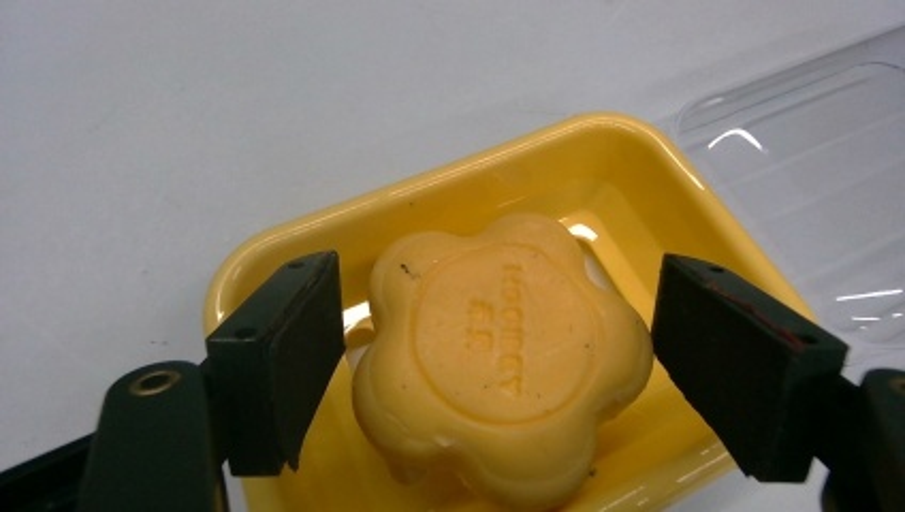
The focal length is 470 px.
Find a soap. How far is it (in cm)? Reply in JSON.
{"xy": [506, 359], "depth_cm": 9.0}
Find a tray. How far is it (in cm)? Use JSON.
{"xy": [594, 173], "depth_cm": 14.0}
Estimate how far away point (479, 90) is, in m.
0.183
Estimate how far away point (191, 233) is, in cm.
15.4
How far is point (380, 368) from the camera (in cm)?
9.1
